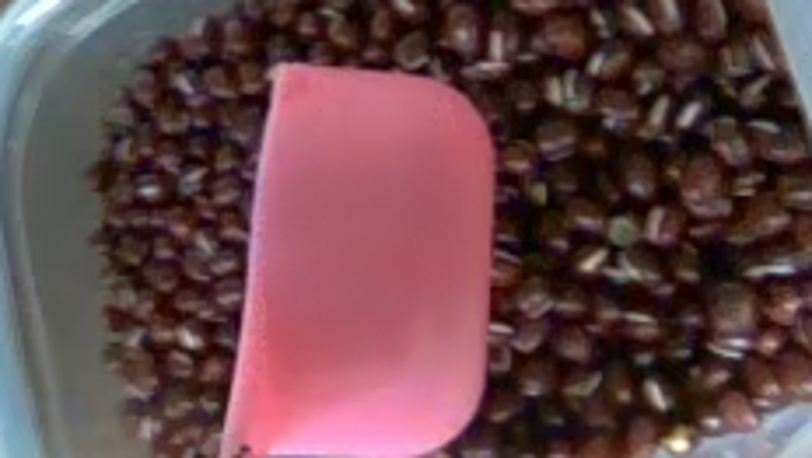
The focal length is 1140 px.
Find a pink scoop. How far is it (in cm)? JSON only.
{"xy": [372, 204], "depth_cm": 11.0}
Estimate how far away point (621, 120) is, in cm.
16.4
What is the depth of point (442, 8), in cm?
18.2
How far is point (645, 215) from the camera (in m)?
0.16
